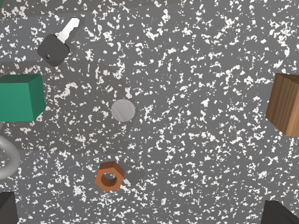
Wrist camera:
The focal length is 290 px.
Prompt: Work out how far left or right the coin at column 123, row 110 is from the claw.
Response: 0.017 meters to the left

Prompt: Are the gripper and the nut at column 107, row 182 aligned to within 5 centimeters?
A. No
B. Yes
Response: A. No

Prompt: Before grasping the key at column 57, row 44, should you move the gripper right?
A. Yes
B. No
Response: B. No

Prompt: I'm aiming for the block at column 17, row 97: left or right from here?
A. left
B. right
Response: A. left

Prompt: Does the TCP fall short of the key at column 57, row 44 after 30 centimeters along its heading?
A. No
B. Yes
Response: A. No

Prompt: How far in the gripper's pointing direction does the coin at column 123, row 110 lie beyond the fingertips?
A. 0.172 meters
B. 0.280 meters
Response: A. 0.172 meters

